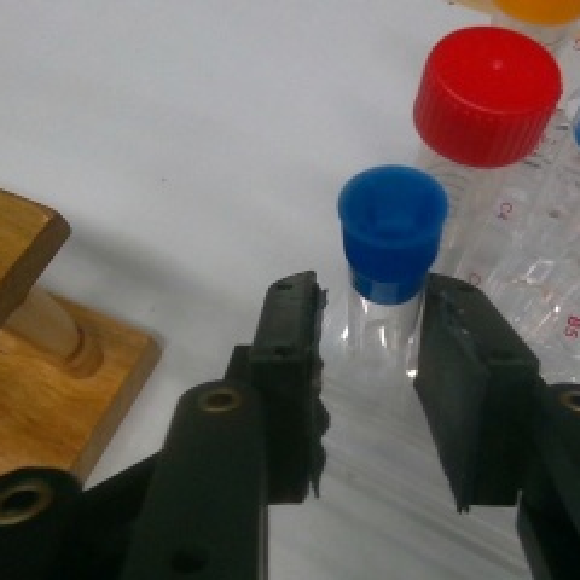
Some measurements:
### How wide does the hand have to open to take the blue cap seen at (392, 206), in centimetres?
1.2 cm.

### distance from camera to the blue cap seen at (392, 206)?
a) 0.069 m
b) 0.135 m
a) 0.069 m

